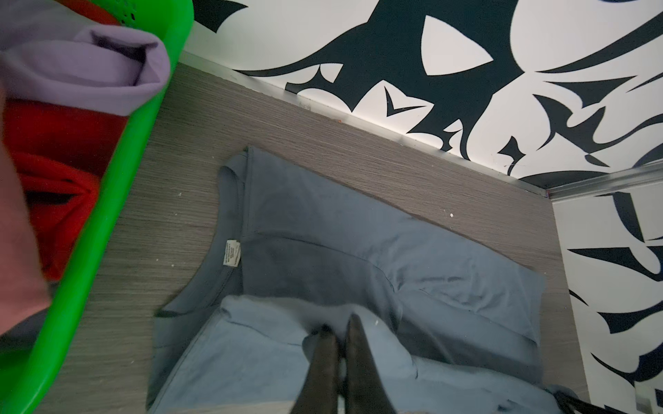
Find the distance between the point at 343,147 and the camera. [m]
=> 0.380m.
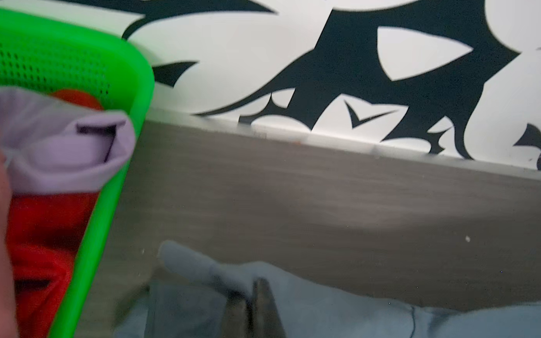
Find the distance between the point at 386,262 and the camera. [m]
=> 0.362m.
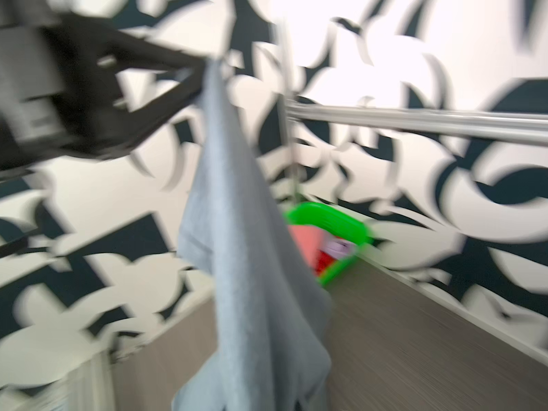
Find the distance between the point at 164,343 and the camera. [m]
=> 0.589m.
